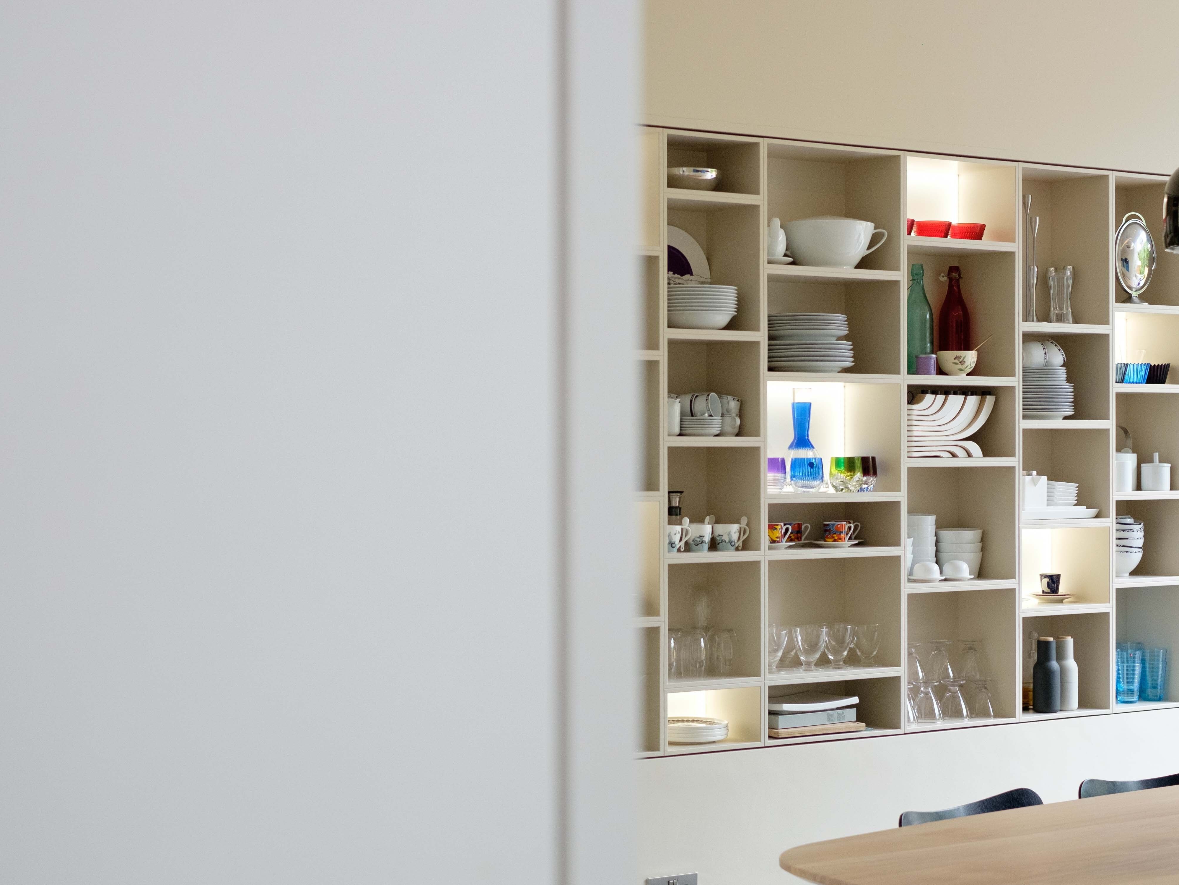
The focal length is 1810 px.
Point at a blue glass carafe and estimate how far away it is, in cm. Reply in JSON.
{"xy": [803, 448], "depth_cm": 479.9}
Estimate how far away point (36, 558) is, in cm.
208.1
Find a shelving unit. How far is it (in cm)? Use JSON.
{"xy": [939, 481], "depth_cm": 512.1}
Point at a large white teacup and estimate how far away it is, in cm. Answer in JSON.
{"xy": [832, 241], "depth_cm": 469.8}
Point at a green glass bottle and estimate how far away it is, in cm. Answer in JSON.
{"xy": [918, 319], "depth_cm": 487.1}
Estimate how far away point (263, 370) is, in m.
2.126
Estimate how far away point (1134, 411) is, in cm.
534.9
